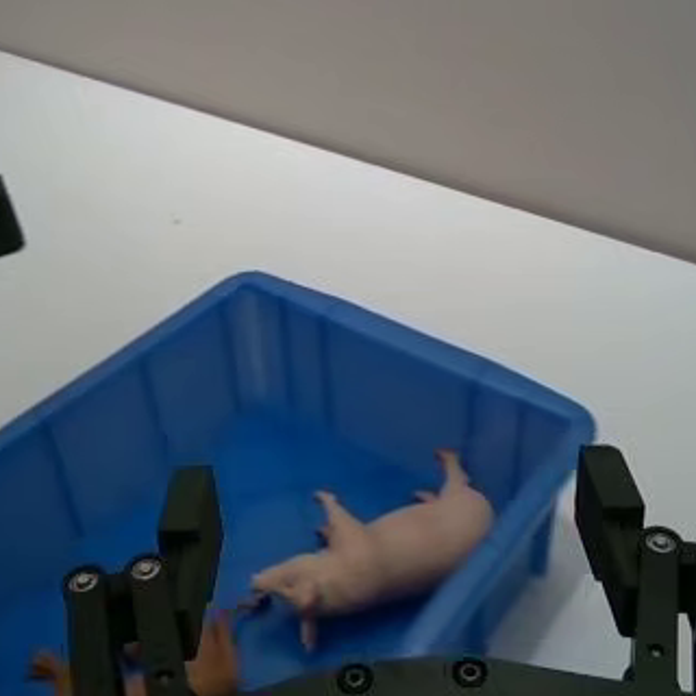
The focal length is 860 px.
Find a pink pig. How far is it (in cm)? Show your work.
Position in the image: (383, 560)
Endpoints: (270, 593), (474, 489)
Apparent span = sqrt((474 - 270)**2 + (593 - 489)**2) = 229 px
True span ~ 8.6 cm
Depth = focal length * true span / apparent span = 860 * 8.6 / 229 = 32.3 cm
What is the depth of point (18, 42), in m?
0.838
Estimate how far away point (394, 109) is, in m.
0.605
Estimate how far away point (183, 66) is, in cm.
71.4
